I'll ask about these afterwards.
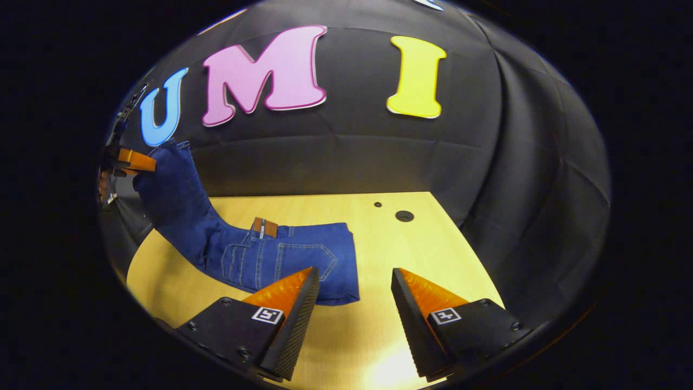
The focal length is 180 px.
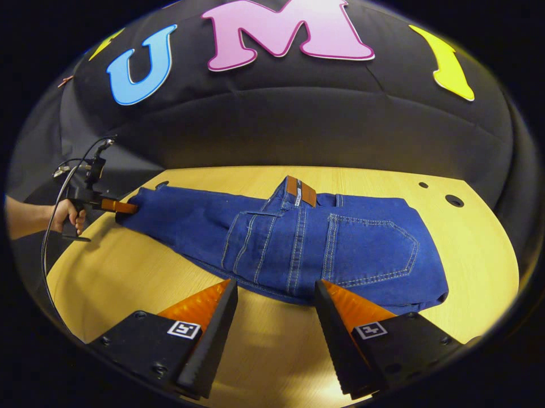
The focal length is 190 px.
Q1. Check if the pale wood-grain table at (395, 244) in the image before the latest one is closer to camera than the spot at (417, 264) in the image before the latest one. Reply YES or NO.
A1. NO

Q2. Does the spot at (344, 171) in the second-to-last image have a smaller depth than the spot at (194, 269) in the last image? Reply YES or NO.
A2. NO

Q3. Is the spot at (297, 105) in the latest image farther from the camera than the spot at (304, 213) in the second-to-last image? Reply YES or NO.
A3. NO

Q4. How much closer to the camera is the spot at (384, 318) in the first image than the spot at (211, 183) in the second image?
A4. 0.269 m

